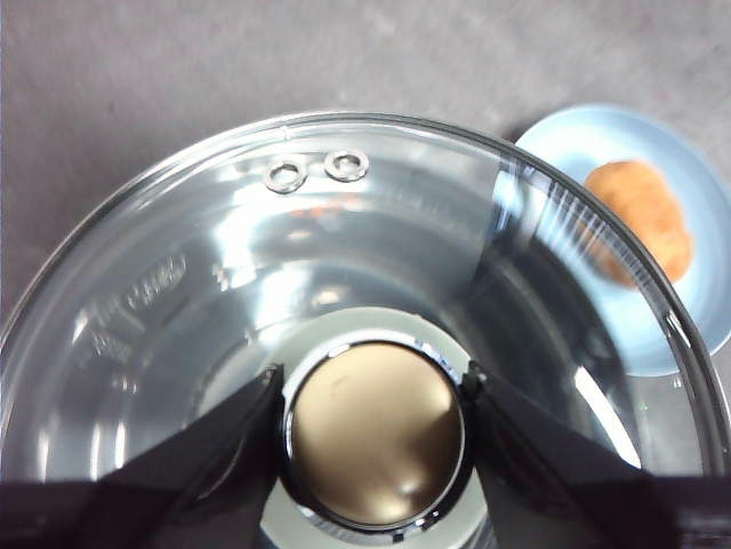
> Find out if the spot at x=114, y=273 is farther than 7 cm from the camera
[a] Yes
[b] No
a
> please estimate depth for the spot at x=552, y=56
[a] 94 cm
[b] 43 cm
b
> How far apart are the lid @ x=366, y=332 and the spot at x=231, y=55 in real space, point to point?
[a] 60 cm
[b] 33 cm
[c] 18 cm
b
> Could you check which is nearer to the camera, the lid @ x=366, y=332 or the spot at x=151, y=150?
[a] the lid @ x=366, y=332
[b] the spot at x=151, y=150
a
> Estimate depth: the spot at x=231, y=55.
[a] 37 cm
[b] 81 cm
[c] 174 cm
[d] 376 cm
a
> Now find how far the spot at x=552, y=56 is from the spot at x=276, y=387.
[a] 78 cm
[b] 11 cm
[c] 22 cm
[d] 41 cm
d
